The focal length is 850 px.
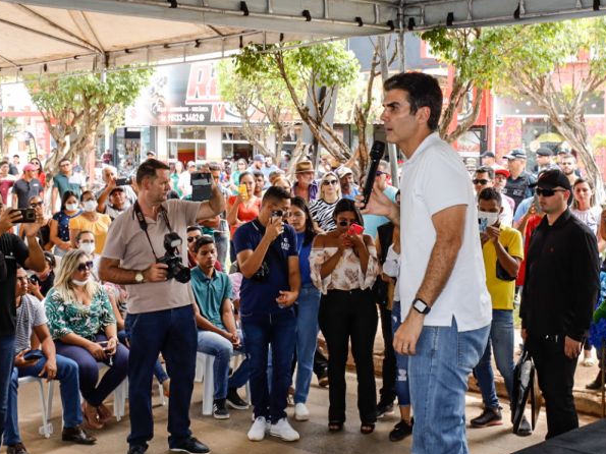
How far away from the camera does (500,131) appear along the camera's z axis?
3314 cm

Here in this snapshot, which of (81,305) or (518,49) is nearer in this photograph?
(81,305)

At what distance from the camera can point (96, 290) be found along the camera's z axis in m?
7.03

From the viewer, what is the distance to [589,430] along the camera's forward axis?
4.88m

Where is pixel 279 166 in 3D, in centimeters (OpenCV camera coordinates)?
(-89, -230, 3243)

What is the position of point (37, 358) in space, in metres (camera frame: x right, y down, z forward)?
(-1.99, 0.99, 6.34)

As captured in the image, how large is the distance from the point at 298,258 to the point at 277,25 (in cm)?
192

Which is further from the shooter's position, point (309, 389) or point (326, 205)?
point (326, 205)

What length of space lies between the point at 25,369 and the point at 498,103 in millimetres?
28593

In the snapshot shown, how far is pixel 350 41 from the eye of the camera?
33.4m

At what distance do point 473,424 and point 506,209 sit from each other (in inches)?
146

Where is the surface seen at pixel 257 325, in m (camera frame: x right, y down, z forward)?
(-0.34, 0.73, 6.37)

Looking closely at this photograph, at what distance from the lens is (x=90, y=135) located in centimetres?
2682

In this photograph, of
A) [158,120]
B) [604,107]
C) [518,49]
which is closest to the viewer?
[518,49]

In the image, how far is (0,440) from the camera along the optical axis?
559 cm

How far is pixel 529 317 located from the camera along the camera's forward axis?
5479mm

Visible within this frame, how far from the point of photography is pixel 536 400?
6.48 m

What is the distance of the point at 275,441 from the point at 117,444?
1.16 m

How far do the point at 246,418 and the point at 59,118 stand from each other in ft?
74.1

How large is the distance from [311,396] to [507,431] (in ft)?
5.85

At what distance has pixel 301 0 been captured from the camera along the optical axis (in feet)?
22.7

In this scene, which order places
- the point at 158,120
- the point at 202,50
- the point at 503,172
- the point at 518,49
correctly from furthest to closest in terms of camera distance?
the point at 158,120
the point at 518,49
the point at 503,172
the point at 202,50

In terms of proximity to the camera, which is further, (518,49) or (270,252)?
(518,49)
